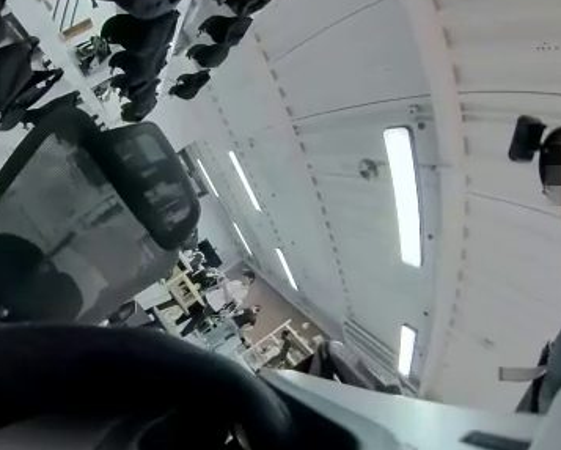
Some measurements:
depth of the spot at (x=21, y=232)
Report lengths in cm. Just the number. 33
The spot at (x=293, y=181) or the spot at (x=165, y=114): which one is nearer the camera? spot at (x=293, y=181)
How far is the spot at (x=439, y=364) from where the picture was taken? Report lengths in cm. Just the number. 287
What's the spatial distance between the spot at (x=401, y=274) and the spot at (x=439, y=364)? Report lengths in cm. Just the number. 159
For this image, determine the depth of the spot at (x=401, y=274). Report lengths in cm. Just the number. 286
